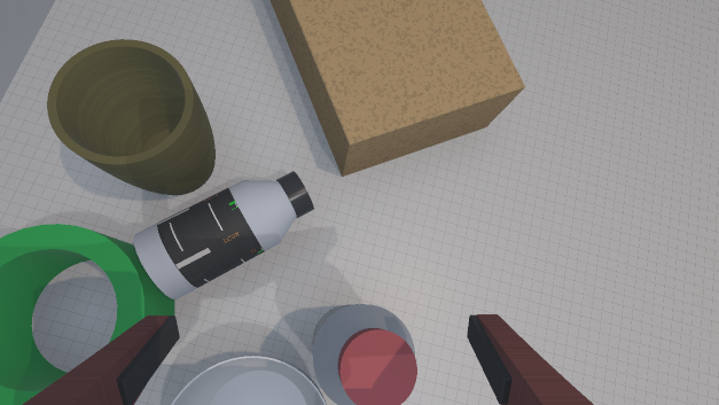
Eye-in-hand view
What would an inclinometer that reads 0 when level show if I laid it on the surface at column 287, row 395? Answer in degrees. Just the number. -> 0
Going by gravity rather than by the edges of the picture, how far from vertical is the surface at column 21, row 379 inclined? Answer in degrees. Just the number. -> 0
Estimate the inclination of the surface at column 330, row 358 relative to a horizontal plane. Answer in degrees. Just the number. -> 64
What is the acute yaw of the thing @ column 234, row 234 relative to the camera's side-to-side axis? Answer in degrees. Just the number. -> 31
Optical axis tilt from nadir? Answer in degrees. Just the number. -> 18
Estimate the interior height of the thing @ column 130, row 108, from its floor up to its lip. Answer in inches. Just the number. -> 3
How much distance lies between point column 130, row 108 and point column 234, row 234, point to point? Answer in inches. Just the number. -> 5
